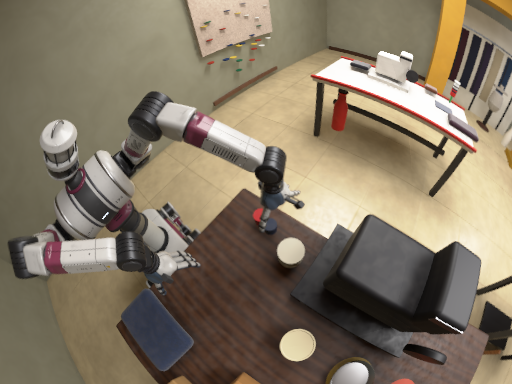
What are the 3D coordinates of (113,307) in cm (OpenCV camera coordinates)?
(-136.2, 110.4, 132.7)

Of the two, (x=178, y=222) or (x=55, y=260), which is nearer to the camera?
(x=55, y=260)

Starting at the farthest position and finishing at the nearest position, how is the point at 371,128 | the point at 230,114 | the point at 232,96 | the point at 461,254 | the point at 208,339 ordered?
1. the point at 232,96
2. the point at 230,114
3. the point at 371,128
4. the point at 208,339
5. the point at 461,254

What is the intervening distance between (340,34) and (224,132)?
232.20 inches

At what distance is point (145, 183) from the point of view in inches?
85.28

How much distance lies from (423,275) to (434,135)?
2988mm

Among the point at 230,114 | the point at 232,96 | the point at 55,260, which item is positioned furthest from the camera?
the point at 232,96

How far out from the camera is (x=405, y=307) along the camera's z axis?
340 mm

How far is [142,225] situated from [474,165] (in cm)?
394.5

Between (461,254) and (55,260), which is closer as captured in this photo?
(55,260)

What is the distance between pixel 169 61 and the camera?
1.862m

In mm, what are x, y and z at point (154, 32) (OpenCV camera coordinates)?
(-1124, -1766, 1493)

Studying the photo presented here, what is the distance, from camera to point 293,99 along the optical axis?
2.774 meters

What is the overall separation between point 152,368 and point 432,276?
1.038 meters

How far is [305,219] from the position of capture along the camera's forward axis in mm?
1650

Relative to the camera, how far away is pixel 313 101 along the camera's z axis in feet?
8.831

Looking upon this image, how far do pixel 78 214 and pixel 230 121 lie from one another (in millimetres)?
2394

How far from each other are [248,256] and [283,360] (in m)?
0.437

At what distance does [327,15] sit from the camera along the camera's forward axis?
3.614 metres

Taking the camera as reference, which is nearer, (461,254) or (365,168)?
(461,254)

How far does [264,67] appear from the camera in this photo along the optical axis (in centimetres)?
315.9

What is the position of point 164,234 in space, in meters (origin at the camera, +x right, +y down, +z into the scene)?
(-0.544, 0.252, 1.078)

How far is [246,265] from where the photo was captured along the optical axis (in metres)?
0.749
